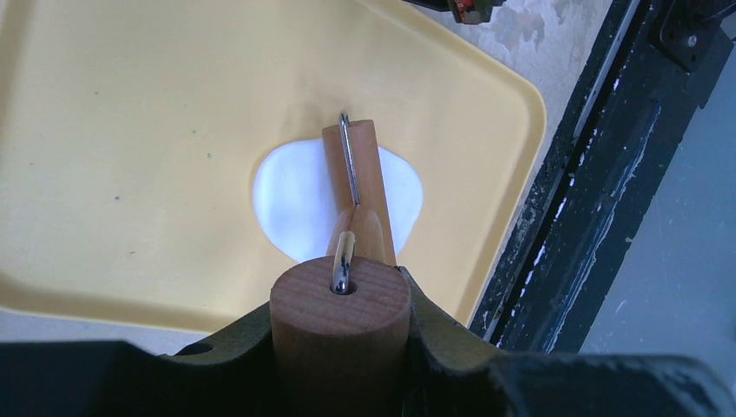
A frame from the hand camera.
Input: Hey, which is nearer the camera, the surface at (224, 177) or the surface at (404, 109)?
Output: surface at (224, 177)
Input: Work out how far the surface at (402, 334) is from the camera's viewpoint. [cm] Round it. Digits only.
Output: 9
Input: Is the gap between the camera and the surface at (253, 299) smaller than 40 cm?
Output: Yep
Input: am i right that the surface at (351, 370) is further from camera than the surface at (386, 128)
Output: Nope
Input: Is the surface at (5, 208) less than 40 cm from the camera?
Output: Yep
